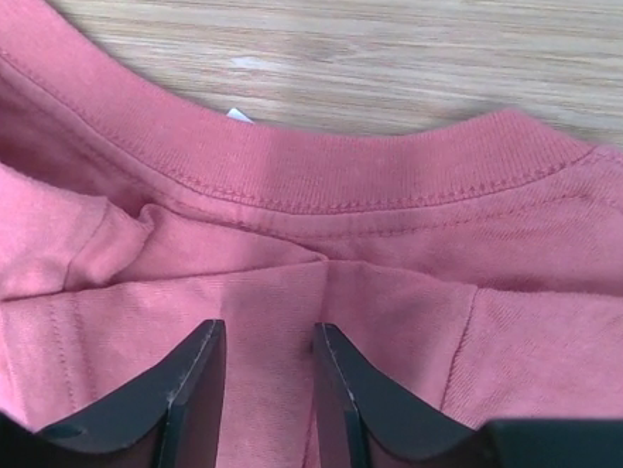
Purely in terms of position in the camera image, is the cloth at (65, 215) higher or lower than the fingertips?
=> higher
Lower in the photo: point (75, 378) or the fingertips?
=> point (75, 378)
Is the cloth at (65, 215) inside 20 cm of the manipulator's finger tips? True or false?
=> true
